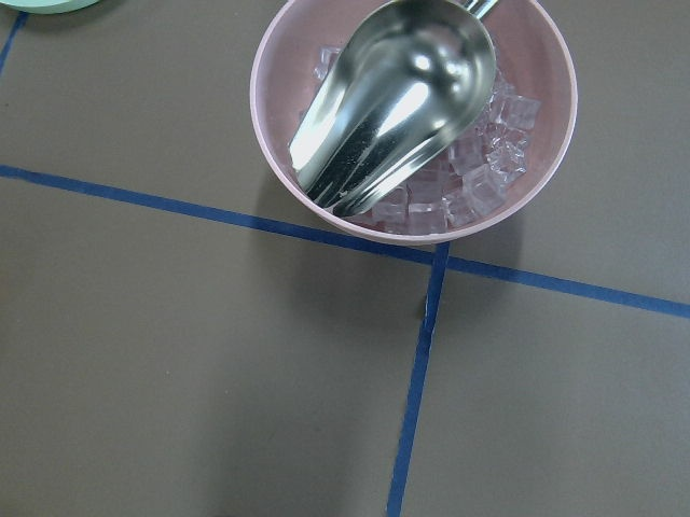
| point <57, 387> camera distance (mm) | 364 |
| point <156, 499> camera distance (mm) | 345 |
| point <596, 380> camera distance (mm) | 353 |
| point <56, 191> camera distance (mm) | 399 |
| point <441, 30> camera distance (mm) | 317 |
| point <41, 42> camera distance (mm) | 432 |
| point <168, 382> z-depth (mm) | 363 |
